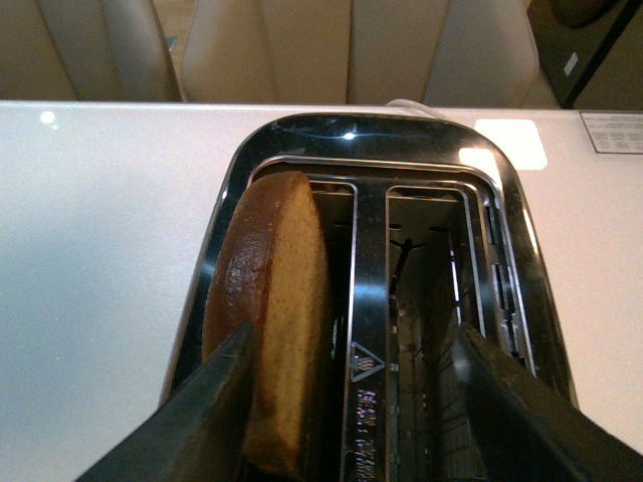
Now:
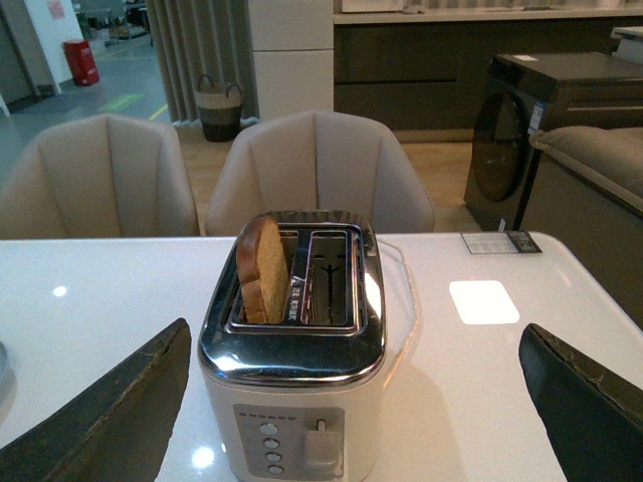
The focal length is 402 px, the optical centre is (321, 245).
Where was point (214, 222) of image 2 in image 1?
[195, 77]
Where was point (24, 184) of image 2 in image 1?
out of view
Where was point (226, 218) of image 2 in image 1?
[213, 71]
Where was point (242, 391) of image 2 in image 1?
out of view
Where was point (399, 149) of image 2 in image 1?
out of view
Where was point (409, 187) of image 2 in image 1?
[503, 24]
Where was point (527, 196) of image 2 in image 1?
[626, 25]
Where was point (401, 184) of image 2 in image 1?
[491, 17]
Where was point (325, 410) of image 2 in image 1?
out of view
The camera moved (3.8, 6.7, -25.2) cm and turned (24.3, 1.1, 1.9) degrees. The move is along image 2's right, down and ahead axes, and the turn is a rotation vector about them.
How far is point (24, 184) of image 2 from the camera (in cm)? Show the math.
Same point in image 1: out of view, so can't triangulate
Depth ≈ 89.4 cm
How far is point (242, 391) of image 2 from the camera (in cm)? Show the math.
Same point in image 1: out of view, so can't triangulate
Depth ≈ 28.6 cm
